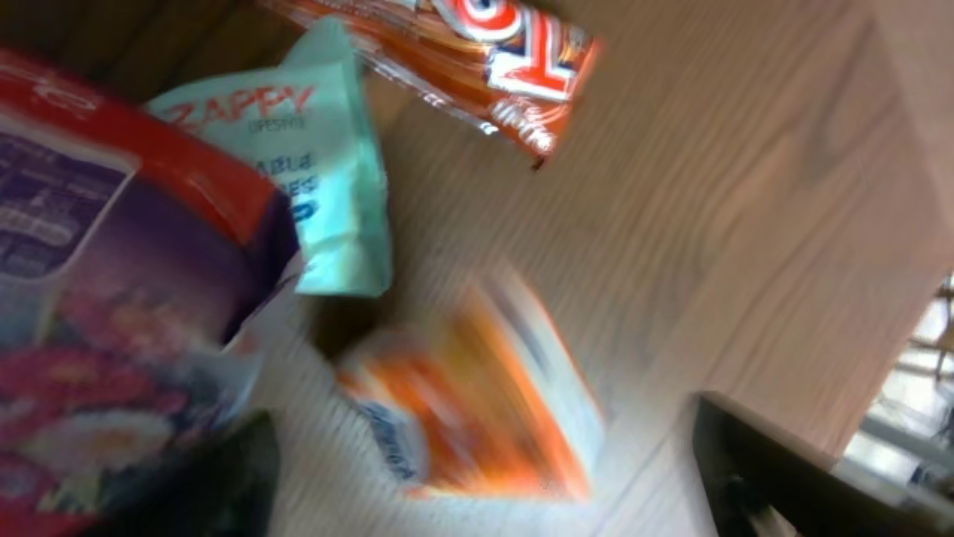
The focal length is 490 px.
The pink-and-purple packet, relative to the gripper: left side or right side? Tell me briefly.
Easy: left.

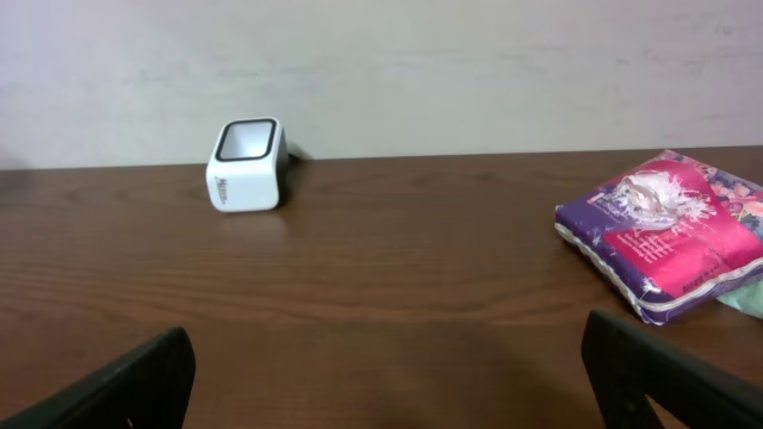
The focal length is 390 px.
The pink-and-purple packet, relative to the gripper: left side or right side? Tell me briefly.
Easy: right.

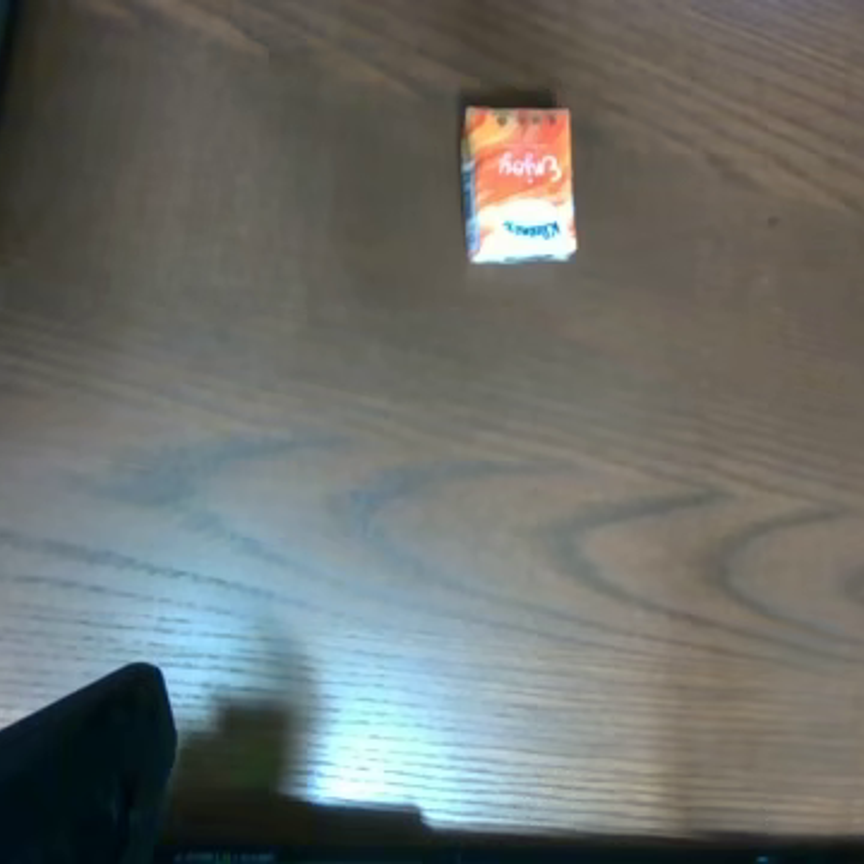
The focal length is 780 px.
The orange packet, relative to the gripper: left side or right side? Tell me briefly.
Easy: left.

